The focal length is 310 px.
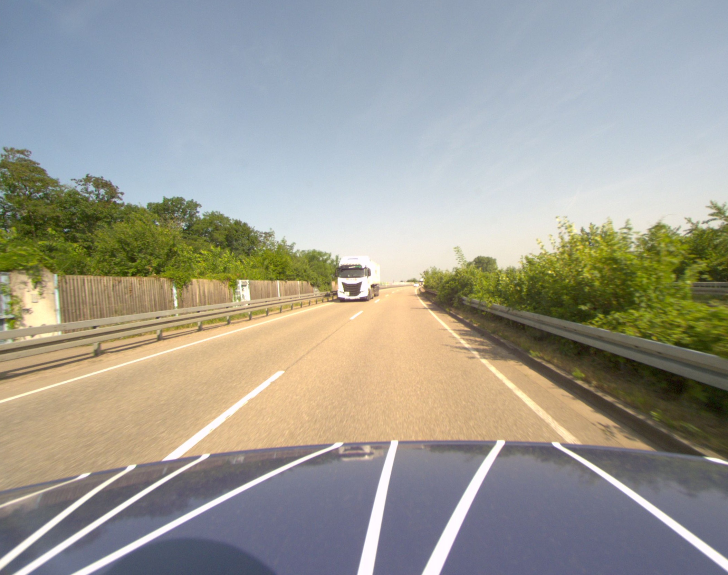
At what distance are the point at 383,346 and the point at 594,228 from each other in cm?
3089

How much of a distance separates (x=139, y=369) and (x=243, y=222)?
204 ft

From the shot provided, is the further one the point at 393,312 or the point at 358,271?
the point at 358,271

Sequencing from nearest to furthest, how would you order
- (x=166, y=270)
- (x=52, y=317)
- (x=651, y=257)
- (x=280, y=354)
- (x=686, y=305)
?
1. (x=686, y=305)
2. (x=651, y=257)
3. (x=280, y=354)
4. (x=52, y=317)
5. (x=166, y=270)

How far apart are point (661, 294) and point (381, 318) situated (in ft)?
36.7

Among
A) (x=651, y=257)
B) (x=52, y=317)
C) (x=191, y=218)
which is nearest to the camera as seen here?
(x=651, y=257)

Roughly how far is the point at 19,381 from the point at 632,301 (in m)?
10.9

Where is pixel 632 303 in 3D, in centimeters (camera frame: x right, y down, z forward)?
(381, 23, 408)

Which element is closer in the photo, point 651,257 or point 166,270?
point 651,257

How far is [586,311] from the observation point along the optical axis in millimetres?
4728

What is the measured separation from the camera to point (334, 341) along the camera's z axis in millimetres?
9181

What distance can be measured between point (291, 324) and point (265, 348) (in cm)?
497

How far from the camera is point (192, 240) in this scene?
172 feet

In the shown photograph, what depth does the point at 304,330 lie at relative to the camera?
11886 mm

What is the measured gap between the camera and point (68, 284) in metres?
10.4

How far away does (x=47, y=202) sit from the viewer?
32.1 meters

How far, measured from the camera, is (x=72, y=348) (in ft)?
24.2

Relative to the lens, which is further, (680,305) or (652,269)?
(652,269)

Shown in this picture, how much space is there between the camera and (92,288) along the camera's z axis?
11.1m

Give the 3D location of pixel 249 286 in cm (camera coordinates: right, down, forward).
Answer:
(-748, -6, 2180)

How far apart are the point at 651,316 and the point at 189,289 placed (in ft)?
56.0

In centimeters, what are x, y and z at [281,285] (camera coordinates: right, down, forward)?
(-670, -19, 2712)

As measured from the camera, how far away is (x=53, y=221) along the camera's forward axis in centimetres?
3557
